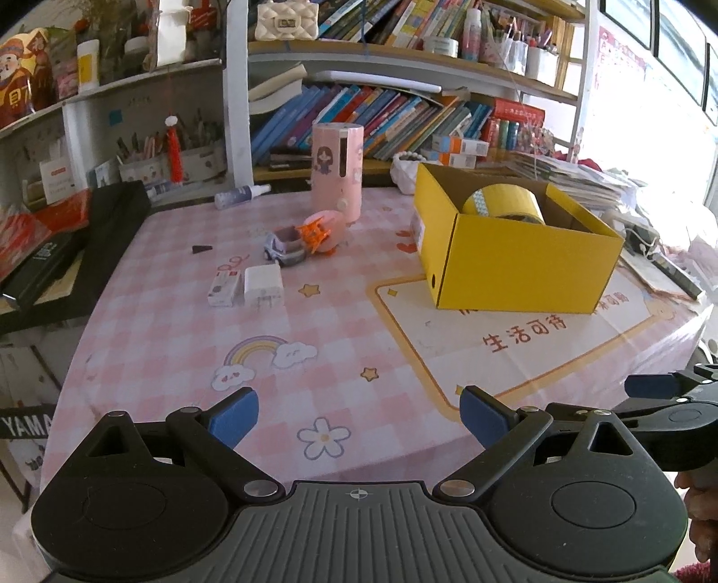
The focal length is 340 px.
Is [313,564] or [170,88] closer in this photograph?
[313,564]

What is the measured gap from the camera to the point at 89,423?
0.22m

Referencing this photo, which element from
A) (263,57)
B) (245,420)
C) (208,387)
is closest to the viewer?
(245,420)

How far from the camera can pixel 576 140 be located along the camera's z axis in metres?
0.78

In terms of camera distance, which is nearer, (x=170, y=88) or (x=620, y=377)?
(x=620, y=377)

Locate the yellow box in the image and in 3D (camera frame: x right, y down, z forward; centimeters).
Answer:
[520,265], at (17.8, -4.9, 34.2)

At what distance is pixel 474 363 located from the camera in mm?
317

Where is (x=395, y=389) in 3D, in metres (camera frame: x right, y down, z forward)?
(0.031, 0.070, 0.288)

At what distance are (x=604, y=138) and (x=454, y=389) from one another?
1.67 m

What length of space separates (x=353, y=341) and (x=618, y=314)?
0.40 meters

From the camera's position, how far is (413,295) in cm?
40.0

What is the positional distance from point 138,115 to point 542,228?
993 millimetres

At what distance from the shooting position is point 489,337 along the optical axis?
348mm

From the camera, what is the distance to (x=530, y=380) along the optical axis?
30.0cm

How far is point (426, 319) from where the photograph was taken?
0.37 metres

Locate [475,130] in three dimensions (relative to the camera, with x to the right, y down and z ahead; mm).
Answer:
(317, -494, 793)

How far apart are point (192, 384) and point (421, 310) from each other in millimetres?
255

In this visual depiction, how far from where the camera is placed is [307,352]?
318 mm
